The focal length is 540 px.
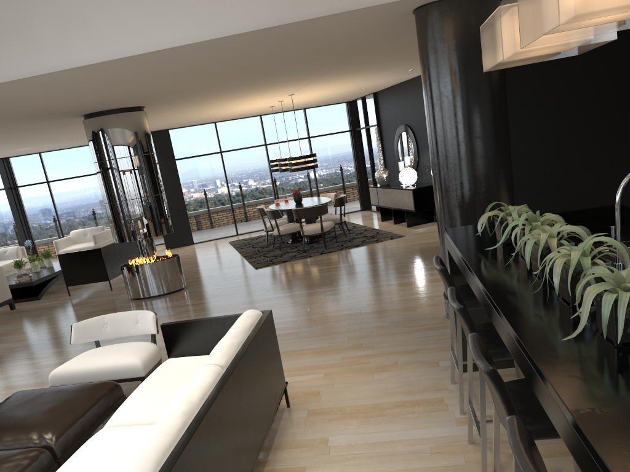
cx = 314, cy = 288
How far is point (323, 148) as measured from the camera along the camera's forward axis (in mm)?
13587

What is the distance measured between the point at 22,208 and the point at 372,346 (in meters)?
11.5

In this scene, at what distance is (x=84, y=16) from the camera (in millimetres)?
4406

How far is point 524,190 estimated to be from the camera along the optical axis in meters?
8.33

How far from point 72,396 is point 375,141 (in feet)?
34.1

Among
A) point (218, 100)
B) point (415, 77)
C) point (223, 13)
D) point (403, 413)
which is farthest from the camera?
point (415, 77)

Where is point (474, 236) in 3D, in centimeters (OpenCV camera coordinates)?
(101, -32, 344)

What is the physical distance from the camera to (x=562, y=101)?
794 centimetres

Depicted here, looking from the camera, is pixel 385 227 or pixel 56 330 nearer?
pixel 56 330

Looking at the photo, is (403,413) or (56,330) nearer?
(403,413)

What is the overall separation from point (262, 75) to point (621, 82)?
16.9 ft

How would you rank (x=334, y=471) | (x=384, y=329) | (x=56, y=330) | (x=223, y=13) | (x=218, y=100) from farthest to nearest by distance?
1. (x=218, y=100)
2. (x=56, y=330)
3. (x=384, y=329)
4. (x=223, y=13)
5. (x=334, y=471)

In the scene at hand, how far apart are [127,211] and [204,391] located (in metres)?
5.99

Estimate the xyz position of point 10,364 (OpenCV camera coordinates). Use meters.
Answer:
(-3.42, 0.86, 6.11)

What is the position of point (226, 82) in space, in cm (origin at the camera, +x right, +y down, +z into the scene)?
(-112, -258, 683)

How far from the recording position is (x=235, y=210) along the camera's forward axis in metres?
13.4

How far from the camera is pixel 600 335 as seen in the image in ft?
5.54

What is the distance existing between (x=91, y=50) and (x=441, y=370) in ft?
12.5

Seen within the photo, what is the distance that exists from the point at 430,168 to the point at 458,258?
7593 millimetres

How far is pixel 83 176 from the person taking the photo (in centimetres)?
1337

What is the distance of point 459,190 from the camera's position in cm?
470

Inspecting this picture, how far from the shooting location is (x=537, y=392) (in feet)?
5.28

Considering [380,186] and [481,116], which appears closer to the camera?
[481,116]
